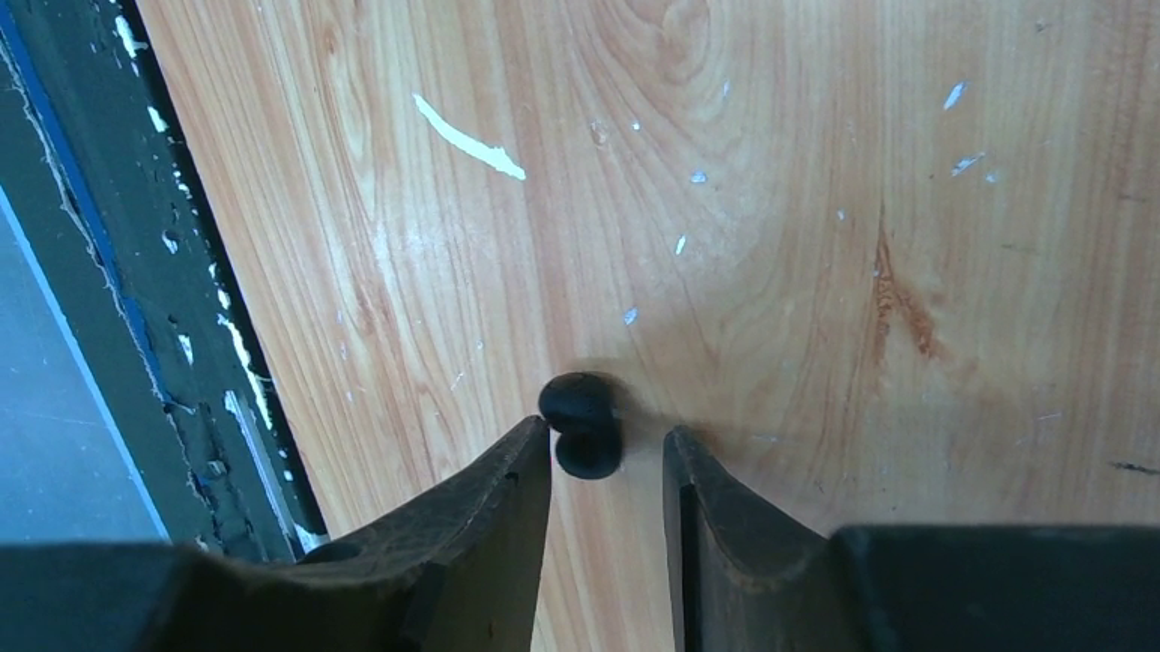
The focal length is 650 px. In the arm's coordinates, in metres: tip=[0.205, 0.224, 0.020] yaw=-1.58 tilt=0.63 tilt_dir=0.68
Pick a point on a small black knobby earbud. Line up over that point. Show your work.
Small black knobby earbud: pixel (577, 398)
Going straight down, the gripper lands at: (616, 423)
Gap right in the picture ≈ -0.008 m
Gap up in the picture ≈ 0.006 m
Picture right, in the arm's axes = (cos(yaw), sin(yaw)) = (cos(-1.58), sin(-1.58)) = (-0.009, -1.000)
Picture up, in the arm's axes = (-sin(yaw), cos(yaw)) = (1.000, -0.009)
Move = gap right × picture right + gap up × picture up = -0.008 × (-0.009, -1.000) + 0.006 × (1.000, -0.009) = (0.006, 0.008) m
Target = tip + move = (0.205, 0.224) + (0.006, 0.008) = (0.211, 0.232) m
Length of the move = √(0.006² + 0.008²) = 0.010 m
Lined up before moving (within 0.02 m)? 0.010 < 0.02, so yes
